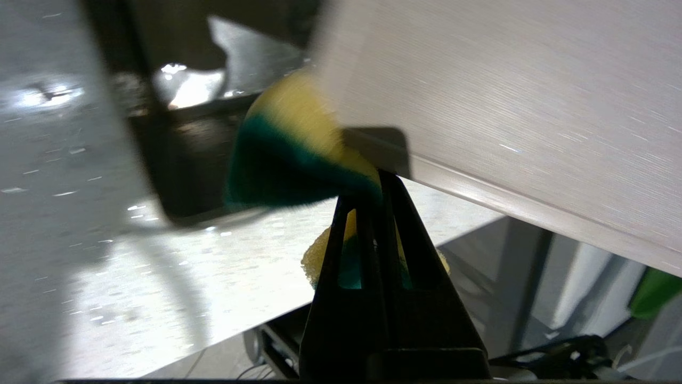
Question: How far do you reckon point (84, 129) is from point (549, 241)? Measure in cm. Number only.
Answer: 55.4

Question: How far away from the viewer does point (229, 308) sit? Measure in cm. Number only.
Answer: 24.8

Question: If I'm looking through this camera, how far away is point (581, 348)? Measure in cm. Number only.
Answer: 52.7

